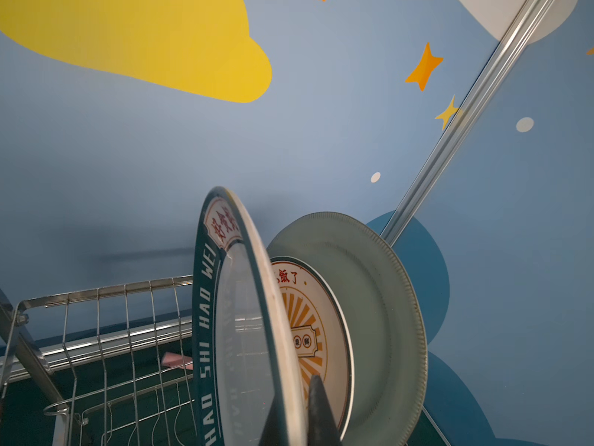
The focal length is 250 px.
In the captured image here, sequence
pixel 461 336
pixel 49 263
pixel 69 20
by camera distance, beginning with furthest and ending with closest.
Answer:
pixel 461 336 > pixel 49 263 > pixel 69 20

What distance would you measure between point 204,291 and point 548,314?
0.629 metres

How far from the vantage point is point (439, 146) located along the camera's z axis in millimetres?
613

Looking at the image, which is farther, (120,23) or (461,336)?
(461,336)

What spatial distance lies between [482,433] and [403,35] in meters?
0.791

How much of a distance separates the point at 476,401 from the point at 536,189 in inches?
18.14

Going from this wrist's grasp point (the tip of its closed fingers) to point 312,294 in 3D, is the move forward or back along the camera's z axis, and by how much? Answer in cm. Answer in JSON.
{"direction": "forward", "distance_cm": 13.7}

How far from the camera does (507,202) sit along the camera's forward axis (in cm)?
52.1

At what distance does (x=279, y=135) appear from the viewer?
1.314 ft

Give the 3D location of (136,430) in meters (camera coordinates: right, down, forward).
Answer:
(-0.283, 0.339, 0.406)

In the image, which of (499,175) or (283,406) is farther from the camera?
(499,175)

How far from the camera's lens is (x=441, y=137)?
60.7 centimetres

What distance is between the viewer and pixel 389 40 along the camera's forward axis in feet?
1.287

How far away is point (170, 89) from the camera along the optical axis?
297 millimetres

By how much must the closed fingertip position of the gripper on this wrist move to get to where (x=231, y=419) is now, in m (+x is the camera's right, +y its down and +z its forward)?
(-0.046, 0.071, 0.077)

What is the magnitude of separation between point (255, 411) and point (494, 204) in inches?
24.17

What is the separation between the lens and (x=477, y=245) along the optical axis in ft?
1.850

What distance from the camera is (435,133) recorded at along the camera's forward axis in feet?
1.934

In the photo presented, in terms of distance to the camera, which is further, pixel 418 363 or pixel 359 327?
pixel 359 327

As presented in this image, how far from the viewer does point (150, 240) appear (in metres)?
0.402

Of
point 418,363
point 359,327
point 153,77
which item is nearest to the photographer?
point 418,363

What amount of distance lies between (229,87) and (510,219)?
0.578m

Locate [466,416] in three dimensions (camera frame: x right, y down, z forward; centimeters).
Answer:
(42.0, 44.5, 57.9)

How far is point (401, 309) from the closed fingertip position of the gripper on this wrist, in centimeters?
12.3

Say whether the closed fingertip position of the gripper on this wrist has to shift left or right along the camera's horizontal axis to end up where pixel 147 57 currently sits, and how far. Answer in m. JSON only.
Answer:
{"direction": "left", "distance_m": 0.153}

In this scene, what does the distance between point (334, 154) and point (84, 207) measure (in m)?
0.393

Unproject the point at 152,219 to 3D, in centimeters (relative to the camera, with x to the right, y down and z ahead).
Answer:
(-22.2, -0.3, 38.2)
